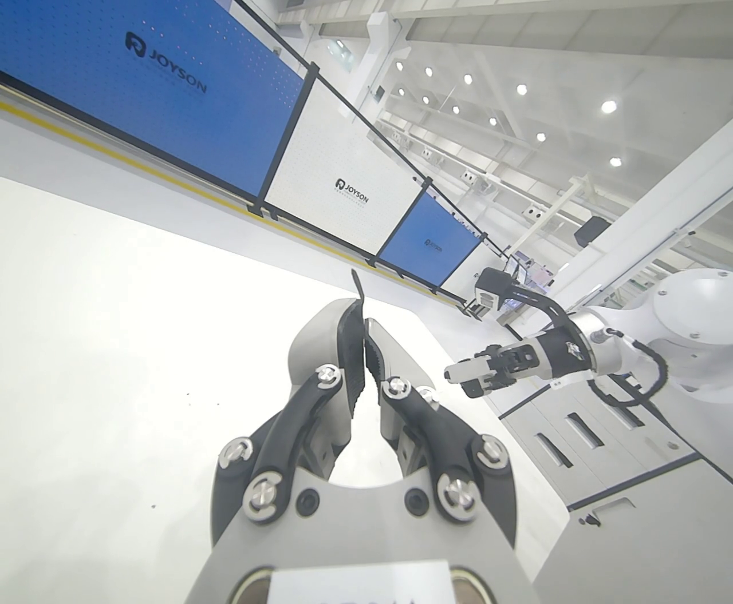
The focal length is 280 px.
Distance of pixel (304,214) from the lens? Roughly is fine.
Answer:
214 centimeters.
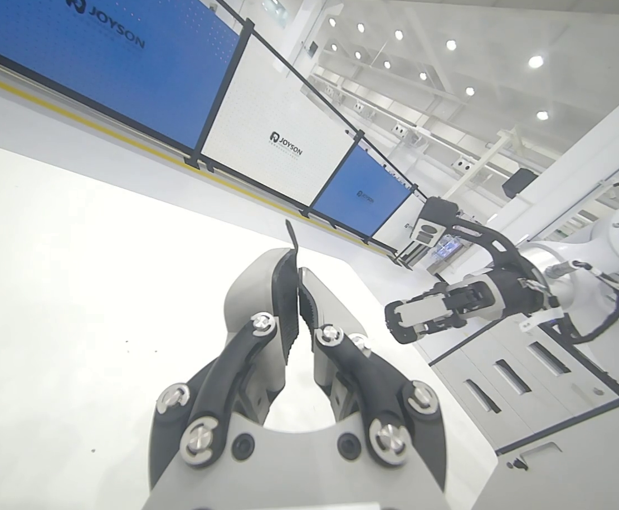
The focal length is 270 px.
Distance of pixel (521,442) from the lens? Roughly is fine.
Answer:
81 centimeters.
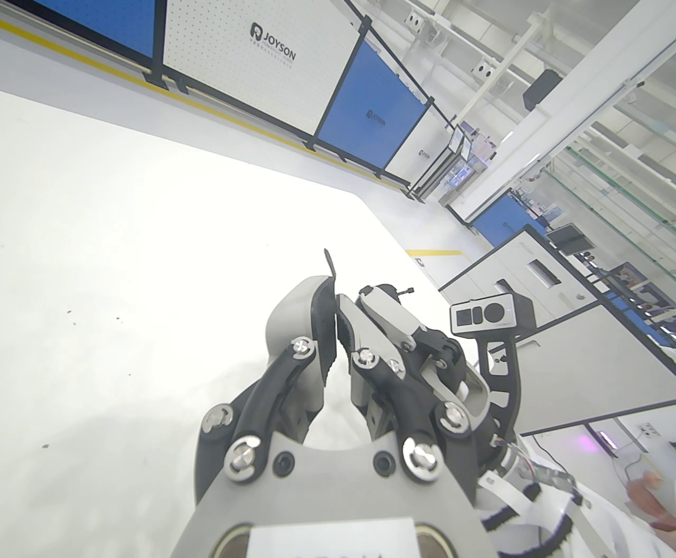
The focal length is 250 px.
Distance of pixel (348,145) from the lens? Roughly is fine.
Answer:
244 centimeters.
